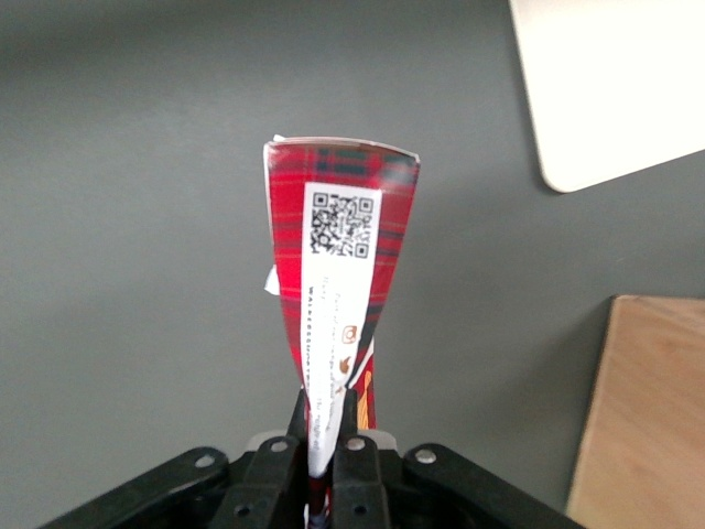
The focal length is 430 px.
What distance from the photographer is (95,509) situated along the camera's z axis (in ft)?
0.30

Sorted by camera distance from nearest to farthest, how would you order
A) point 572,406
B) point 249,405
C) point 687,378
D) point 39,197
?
point 687,378 < point 39,197 < point 249,405 < point 572,406

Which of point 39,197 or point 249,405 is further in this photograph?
point 249,405

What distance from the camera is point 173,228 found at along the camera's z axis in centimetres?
49.7

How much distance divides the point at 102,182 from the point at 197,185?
0.10m

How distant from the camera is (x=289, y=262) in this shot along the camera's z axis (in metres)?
0.12

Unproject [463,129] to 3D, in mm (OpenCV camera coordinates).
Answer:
(125, -164, 496)

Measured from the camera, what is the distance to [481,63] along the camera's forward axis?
0.48 metres

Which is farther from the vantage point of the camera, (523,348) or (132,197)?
(523,348)

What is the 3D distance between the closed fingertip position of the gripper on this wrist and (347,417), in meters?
0.03

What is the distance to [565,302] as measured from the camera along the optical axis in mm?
563

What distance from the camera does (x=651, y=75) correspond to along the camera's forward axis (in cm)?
49.6

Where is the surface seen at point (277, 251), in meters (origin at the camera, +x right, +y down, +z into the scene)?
(-0.023, -0.005, 0.124)

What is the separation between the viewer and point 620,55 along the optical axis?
1.601 feet

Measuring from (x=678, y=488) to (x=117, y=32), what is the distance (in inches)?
29.89

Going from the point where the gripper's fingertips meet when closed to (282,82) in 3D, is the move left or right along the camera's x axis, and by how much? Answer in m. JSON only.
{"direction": "left", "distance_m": 0.068}

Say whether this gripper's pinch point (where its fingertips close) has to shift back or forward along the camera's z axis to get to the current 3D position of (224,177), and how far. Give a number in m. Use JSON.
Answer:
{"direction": "forward", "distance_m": 0.324}

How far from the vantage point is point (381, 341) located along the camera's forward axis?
1.820 ft

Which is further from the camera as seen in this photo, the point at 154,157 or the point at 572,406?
the point at 572,406

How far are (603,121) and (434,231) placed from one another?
0.24 m

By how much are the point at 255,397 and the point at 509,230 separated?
15.34 inches

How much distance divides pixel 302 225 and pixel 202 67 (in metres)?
0.42

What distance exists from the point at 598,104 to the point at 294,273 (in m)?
0.52

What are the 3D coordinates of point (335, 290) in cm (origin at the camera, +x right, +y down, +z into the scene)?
(-0.6, 0.6, 12.0)

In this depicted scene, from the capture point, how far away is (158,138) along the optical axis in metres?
0.47

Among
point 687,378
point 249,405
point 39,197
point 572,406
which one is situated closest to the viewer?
point 687,378

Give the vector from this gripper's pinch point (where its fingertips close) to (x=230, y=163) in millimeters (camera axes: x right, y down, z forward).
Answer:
(-130, -173, 321)
